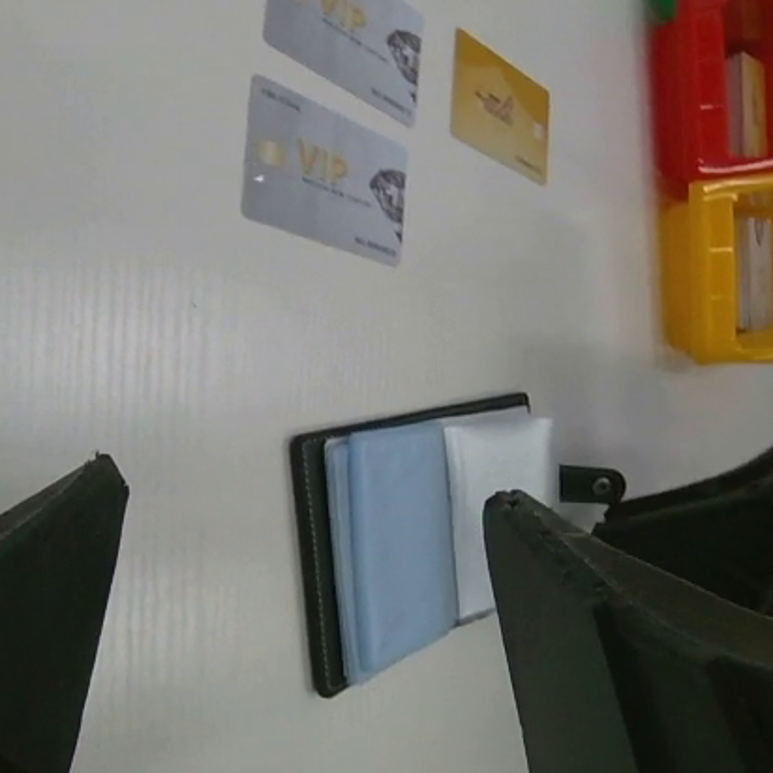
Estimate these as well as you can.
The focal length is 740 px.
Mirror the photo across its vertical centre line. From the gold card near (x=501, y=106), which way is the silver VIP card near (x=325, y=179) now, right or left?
Right
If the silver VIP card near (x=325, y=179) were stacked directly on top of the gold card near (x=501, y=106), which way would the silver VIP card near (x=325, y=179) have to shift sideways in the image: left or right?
Right
